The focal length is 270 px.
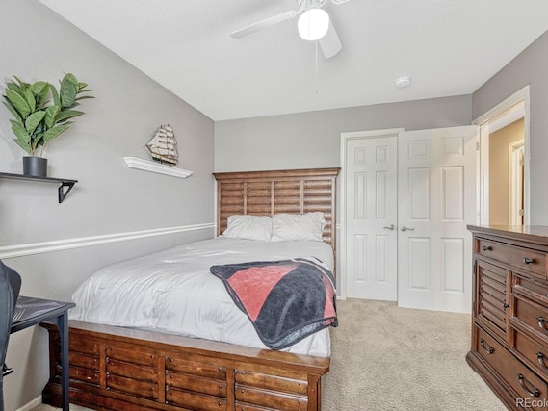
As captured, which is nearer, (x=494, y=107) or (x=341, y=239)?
(x=494, y=107)

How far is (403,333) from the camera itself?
2.59 meters

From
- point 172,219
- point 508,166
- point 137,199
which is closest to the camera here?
point 137,199

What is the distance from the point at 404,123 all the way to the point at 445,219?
130cm

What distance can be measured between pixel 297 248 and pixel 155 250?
4.86 ft

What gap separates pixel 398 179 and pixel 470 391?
7.42ft

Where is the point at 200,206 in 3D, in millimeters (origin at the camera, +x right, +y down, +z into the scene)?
(-1036, 14, 3758)

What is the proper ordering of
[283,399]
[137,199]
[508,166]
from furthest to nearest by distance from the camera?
[508,166] > [137,199] > [283,399]

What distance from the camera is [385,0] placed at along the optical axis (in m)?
1.76

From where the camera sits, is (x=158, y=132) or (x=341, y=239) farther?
(x=341, y=239)

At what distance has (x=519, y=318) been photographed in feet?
5.19

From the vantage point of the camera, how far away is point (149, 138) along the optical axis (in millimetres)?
2732

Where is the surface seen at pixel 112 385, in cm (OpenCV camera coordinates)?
(-96, 107, 158)

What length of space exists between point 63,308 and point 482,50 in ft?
11.6

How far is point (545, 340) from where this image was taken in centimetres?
138

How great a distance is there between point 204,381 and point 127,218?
5.36 feet

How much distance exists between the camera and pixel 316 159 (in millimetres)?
3771

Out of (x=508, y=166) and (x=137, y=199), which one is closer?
(x=137, y=199)

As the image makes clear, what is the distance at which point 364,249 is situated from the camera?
11.7 feet

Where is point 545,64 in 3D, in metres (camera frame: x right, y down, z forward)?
(2.09, -1.08, 2.10)

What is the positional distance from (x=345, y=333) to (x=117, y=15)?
320cm

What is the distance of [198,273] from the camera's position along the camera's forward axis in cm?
163

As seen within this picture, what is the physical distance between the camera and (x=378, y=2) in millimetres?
1780
